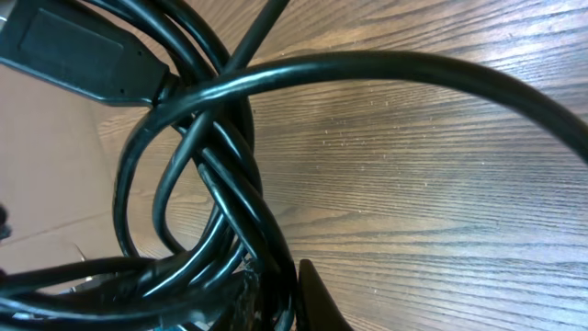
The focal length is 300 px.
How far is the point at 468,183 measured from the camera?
210mm

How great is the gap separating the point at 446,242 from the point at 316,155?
0.441ft

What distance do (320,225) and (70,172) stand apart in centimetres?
70.4

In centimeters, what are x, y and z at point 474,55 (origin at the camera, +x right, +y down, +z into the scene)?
(11.7, -6.9, 18.8)

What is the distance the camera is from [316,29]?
0.26 metres

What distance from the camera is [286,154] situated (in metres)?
0.32

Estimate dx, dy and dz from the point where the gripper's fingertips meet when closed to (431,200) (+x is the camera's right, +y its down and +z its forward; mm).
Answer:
(109, -6, 136)

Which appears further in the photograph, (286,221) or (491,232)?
(286,221)

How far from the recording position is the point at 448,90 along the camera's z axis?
20.3 cm

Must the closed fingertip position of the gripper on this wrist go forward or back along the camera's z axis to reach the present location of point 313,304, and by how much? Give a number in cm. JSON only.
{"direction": "back", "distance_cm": 3.1}

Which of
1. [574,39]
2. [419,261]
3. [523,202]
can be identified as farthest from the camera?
[419,261]

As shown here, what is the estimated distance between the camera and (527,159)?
18.4cm

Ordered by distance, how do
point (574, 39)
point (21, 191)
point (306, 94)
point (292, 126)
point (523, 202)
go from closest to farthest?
1. point (574, 39)
2. point (523, 202)
3. point (306, 94)
4. point (292, 126)
5. point (21, 191)

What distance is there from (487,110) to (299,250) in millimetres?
239

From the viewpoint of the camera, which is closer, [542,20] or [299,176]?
[542,20]

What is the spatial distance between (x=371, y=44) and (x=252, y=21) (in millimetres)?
138

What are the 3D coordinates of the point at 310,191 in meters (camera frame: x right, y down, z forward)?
(0.020, 0.029, 0.312)

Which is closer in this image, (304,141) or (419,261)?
(419,261)

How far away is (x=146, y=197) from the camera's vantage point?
24.87 inches

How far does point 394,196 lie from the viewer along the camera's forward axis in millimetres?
251

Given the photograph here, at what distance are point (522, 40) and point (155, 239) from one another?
69.7 cm

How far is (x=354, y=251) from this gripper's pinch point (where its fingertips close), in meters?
0.22

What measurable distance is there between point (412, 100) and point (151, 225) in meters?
0.62

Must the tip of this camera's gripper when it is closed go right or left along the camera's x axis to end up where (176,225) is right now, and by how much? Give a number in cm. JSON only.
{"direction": "left", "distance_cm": 21.7}

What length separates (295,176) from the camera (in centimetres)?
32.2

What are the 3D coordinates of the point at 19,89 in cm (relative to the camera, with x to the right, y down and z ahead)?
(-60.8, -16.6, 66.2)

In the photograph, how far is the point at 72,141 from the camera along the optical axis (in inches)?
28.73
